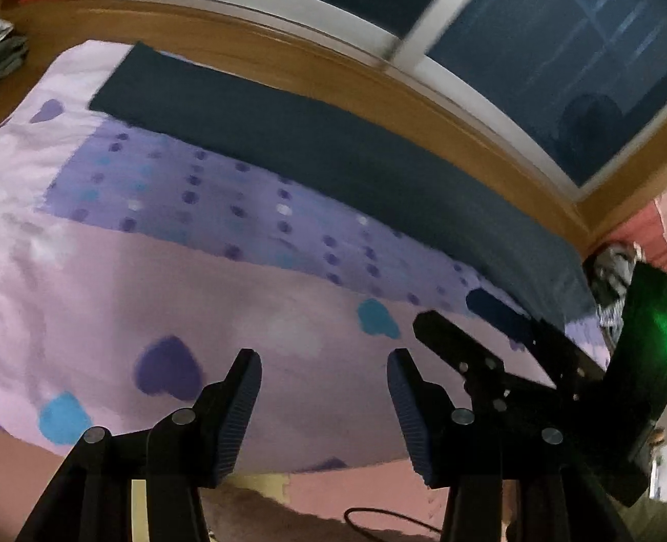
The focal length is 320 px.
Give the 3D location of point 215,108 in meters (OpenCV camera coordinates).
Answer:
(-0.113, -0.159, 0.263)

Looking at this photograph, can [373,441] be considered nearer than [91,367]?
No

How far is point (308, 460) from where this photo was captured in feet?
0.58

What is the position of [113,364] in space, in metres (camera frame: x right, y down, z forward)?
(-0.128, 0.054, 0.146)

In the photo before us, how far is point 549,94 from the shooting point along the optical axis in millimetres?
492

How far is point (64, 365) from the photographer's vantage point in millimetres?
128

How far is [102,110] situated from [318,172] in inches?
8.93

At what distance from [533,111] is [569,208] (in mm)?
276

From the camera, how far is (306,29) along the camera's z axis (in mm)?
393

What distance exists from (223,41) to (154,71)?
120 mm

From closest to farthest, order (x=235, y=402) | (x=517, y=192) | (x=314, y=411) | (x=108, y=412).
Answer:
1. (x=235, y=402)
2. (x=108, y=412)
3. (x=314, y=411)
4. (x=517, y=192)

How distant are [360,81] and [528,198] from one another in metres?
0.46

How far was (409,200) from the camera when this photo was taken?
0.33m

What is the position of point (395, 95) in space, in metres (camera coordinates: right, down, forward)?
(0.094, -0.261, 0.411)

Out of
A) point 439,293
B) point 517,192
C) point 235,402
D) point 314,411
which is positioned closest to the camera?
point 235,402

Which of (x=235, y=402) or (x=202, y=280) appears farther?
(x=202, y=280)

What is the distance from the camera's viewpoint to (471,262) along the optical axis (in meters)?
0.35

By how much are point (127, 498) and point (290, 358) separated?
157 mm

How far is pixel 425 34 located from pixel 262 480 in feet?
2.01

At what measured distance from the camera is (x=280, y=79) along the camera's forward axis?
37.0 cm

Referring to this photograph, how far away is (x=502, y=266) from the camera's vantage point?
37.3cm

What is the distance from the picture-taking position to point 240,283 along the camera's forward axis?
0.21 meters

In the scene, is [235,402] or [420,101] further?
[420,101]
